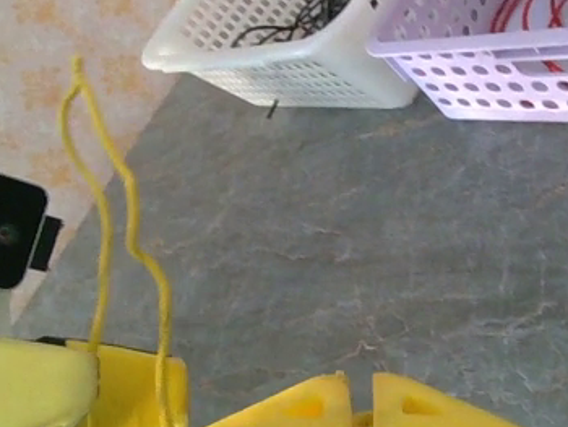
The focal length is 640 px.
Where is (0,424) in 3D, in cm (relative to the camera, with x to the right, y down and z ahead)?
(-6.9, 5.2, 17.0)

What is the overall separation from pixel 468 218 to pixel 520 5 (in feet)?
0.551

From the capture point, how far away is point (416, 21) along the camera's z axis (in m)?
0.378

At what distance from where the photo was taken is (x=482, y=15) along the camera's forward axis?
41.6 cm

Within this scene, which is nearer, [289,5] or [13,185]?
[13,185]

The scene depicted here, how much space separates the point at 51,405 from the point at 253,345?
0.819ft

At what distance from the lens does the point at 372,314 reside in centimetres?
36.4

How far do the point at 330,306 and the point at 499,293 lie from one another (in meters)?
0.112

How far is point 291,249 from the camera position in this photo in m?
0.444

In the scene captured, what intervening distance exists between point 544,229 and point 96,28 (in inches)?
24.98

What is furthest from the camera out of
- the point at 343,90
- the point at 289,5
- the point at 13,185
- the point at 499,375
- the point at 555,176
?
the point at 289,5

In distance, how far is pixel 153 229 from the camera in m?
0.593

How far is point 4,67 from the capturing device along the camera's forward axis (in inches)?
28.77

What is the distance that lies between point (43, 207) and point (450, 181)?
0.226 metres

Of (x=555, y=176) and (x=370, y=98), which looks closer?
(x=555, y=176)

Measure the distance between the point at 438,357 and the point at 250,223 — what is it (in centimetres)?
21.5

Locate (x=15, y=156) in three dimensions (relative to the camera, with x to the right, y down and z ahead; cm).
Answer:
(-29.8, -6.5, 74.9)

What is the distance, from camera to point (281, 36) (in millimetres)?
588

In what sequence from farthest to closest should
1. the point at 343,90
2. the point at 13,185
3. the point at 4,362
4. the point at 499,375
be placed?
the point at 343,90 → the point at 499,375 → the point at 13,185 → the point at 4,362

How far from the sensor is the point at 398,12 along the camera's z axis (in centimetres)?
36.7

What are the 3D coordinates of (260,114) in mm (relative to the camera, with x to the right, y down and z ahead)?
(-20, -91, 582)

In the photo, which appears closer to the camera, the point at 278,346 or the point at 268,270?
the point at 278,346

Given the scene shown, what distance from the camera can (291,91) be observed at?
1.586 ft
